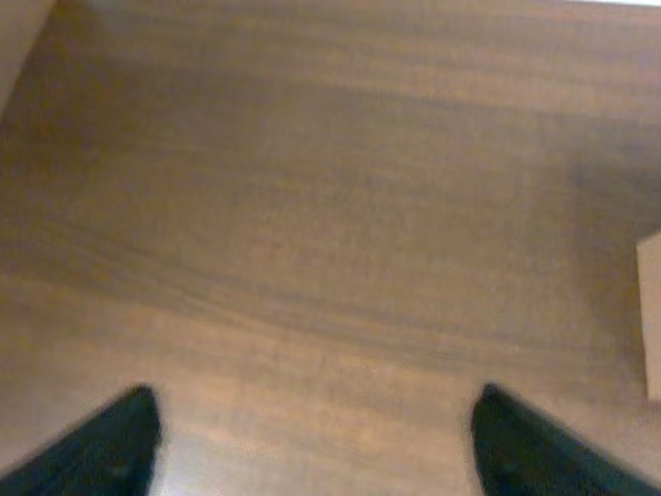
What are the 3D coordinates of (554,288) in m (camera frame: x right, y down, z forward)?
(0.203, 0.037, 0.408)

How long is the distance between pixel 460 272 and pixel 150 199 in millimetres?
328

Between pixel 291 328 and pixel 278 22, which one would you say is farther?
pixel 278 22

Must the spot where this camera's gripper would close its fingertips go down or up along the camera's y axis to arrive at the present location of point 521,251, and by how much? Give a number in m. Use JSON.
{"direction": "up", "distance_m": 0.031}

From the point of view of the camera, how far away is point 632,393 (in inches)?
14.84

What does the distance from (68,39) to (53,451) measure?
2.111 feet

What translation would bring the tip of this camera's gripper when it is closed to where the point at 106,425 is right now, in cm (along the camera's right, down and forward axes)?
(-3.5, -0.4, -2.2)

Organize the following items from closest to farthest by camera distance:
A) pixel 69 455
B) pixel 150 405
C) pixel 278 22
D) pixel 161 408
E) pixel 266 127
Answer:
pixel 69 455
pixel 150 405
pixel 161 408
pixel 266 127
pixel 278 22

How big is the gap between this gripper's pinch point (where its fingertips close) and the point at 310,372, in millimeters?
323

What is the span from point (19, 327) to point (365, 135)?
1.339 ft

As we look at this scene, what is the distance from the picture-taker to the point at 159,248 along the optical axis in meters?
0.459

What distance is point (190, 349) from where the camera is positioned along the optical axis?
1.393ft

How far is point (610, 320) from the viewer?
395 millimetres

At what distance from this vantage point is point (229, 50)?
0.525 m

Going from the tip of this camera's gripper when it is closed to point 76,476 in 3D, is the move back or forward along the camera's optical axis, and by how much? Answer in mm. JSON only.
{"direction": "back", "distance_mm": 34}

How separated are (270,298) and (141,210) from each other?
0.175m

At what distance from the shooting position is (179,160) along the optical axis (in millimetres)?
487

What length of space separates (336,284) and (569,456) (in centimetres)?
36.8

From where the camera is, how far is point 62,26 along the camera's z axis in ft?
1.850

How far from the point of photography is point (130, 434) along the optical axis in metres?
0.077

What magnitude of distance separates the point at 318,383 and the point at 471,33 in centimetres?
40.8

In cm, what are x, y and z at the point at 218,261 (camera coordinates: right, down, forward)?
(-11.3, 1.3, 44.7)

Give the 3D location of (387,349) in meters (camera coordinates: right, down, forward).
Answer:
(0.052, 0.092, 0.407)

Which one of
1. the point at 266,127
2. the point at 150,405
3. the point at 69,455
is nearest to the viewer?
the point at 69,455

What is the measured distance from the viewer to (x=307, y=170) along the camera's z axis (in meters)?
0.467

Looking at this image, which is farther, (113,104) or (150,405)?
(113,104)

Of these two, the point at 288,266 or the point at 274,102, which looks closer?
the point at 288,266
